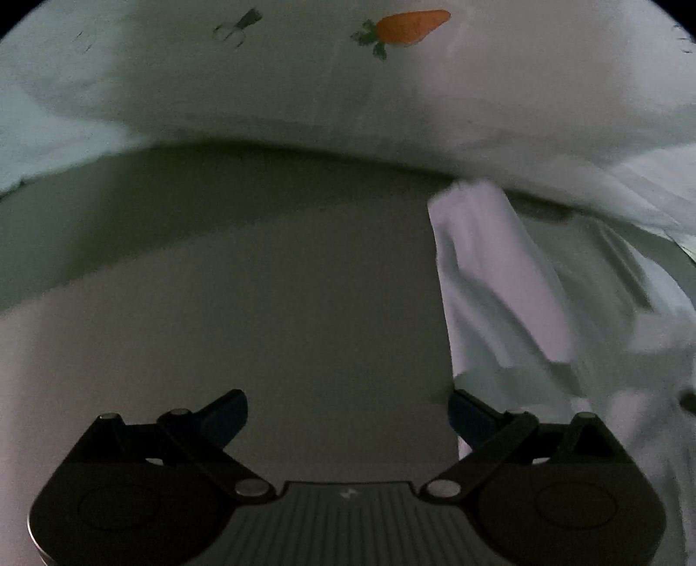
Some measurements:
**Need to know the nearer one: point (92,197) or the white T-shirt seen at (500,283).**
The white T-shirt seen at (500,283).

